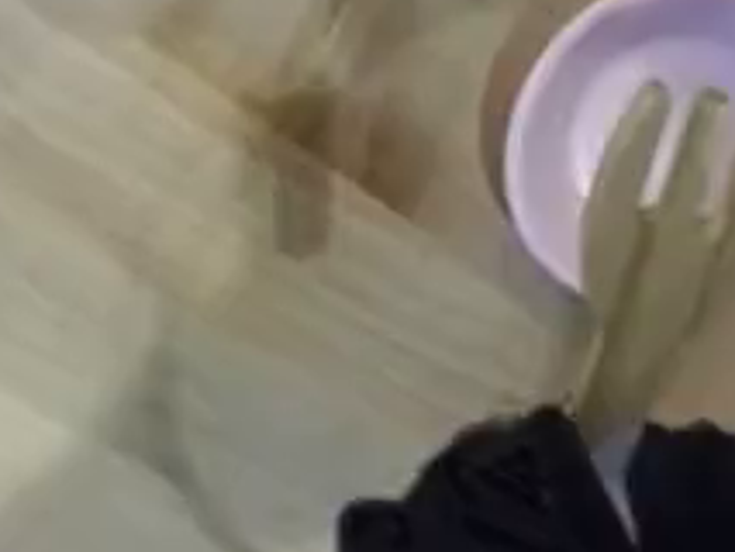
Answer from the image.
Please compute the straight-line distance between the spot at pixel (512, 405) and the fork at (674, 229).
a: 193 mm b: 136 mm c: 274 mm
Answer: b: 136 mm
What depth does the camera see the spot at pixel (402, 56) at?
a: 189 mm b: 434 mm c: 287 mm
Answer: c: 287 mm
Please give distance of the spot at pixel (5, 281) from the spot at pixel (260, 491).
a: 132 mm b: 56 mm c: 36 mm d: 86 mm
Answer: d: 86 mm
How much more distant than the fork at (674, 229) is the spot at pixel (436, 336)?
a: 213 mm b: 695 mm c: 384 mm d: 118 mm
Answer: d: 118 mm
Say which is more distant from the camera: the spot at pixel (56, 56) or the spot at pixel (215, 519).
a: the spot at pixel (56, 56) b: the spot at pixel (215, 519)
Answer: b: the spot at pixel (215, 519)
